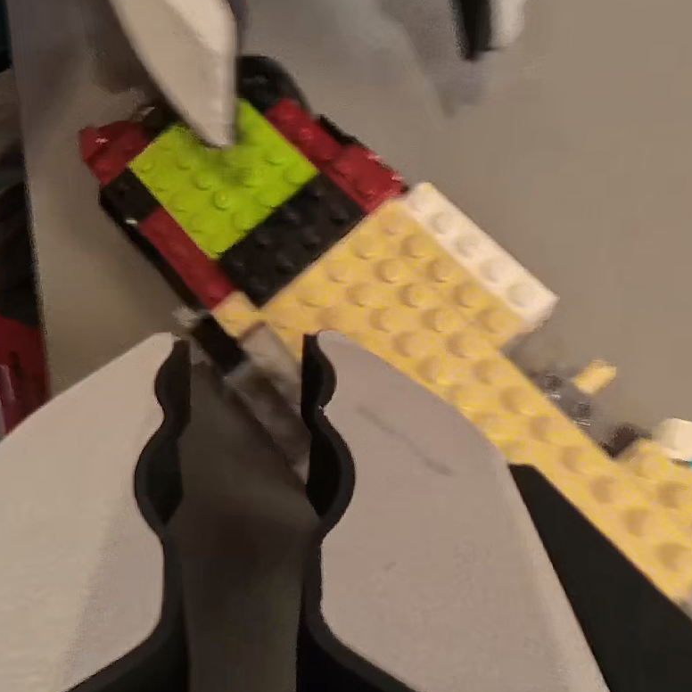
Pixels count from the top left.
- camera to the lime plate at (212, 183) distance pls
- The camera is 0.174 meters from the lime plate at (212, 183).
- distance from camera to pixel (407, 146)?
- Close to 0.198 meters.
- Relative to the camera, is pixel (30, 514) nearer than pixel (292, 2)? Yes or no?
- Yes
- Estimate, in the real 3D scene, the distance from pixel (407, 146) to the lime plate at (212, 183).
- About 0.055 meters, straight-line.
